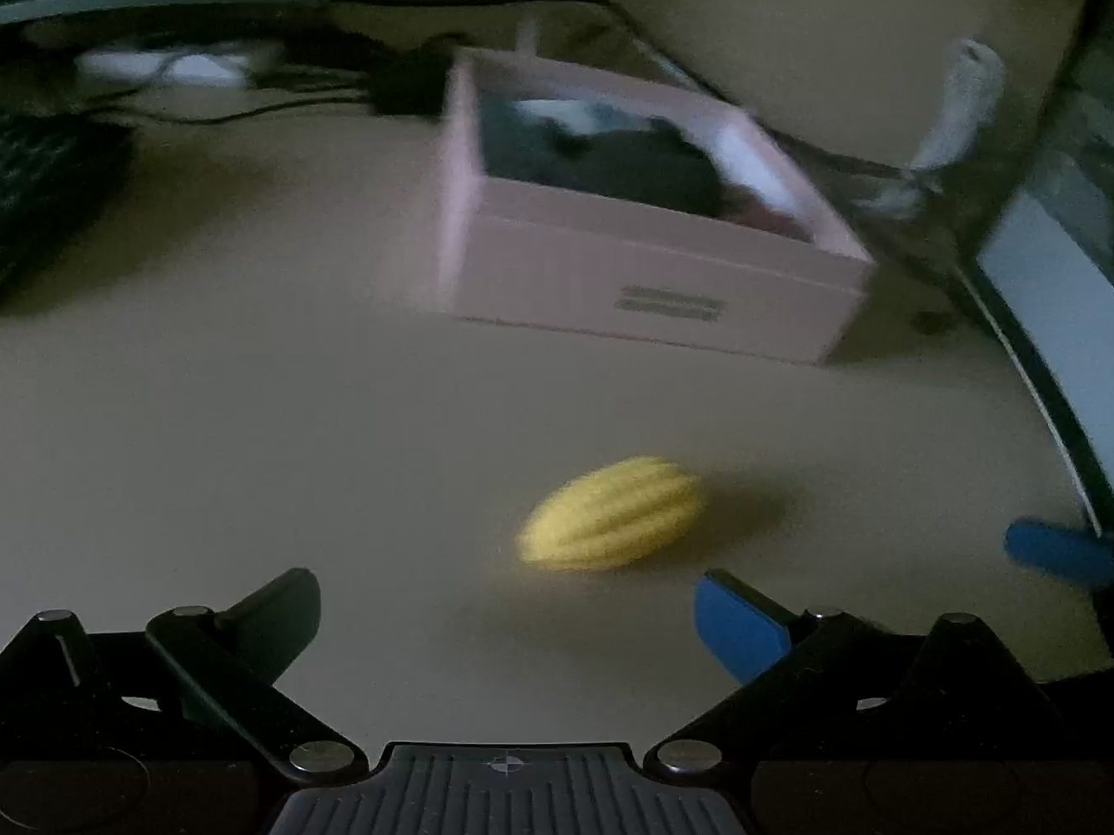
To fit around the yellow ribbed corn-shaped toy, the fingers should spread 30mm.
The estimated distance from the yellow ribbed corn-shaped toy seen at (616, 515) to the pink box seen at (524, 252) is 115mm.
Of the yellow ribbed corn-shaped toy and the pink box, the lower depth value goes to the yellow ribbed corn-shaped toy.
